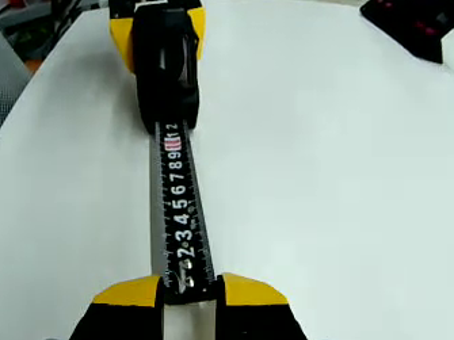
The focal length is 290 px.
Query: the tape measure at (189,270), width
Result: 2.3 cm
